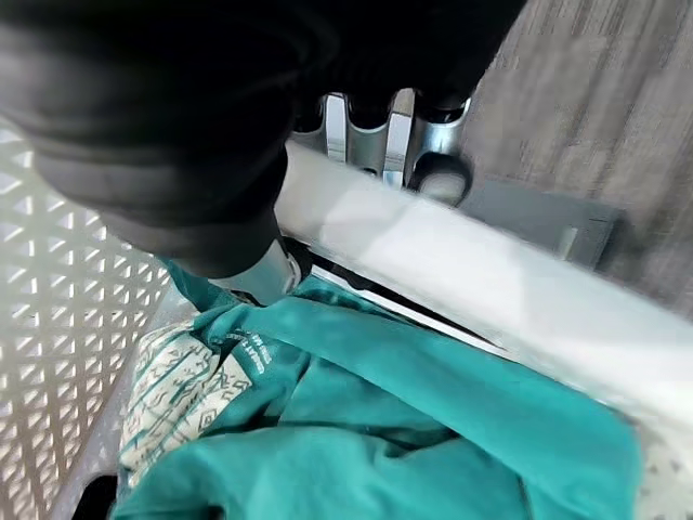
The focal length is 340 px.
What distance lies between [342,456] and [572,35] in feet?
2.986

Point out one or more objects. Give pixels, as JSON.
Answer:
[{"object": "pale patterned cloth", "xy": [174, 395]}]

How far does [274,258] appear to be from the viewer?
95mm

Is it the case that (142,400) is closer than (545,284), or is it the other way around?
(545,284)

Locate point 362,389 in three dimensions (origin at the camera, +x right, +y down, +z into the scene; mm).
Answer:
(13, 46, 140)

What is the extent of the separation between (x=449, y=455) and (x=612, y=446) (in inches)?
2.22

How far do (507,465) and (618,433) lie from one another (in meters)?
0.042

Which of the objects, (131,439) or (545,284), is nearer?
(545,284)

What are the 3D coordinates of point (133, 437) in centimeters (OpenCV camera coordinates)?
(-8.7, 7.1, 15.3)

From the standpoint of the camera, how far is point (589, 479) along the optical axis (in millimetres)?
117

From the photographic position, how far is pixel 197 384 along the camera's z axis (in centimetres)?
15.9

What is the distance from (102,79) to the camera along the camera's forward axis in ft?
0.146

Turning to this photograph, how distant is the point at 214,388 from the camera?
155mm

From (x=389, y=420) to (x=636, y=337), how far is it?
88 mm

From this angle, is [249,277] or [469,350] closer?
[249,277]

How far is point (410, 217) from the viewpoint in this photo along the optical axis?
0.109 meters

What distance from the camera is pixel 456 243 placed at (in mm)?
109

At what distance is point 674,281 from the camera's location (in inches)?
22.64
